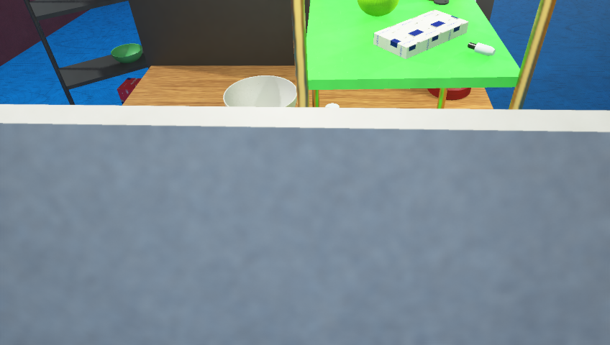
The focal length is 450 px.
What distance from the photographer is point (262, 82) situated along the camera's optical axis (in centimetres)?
119.3

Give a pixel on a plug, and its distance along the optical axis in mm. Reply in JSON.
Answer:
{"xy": [482, 49], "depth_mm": 675}

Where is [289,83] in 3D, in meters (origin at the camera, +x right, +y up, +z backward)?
(-0.040, 0.228, -1.157)

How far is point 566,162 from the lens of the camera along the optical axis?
0.242 meters

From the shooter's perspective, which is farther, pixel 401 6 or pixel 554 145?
pixel 401 6

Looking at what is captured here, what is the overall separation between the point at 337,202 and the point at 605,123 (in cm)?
14.9

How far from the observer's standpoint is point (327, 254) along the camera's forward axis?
12.22 inches

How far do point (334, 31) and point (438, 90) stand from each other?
52.4 cm

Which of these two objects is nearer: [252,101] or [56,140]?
[56,140]

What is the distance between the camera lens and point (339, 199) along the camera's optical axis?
0.275 m

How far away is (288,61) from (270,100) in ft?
0.784

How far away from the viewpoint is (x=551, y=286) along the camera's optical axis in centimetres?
31.2

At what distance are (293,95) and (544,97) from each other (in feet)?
6.363

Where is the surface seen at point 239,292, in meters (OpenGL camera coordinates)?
(-0.051, -0.093, -0.350)

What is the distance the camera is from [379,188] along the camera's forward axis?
267 millimetres

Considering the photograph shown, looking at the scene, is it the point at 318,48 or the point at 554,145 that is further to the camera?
the point at 318,48

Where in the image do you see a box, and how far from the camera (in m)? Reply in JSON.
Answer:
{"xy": [420, 34], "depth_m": 0.702}

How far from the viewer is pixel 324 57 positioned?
0.699 meters

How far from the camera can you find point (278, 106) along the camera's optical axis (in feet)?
3.908
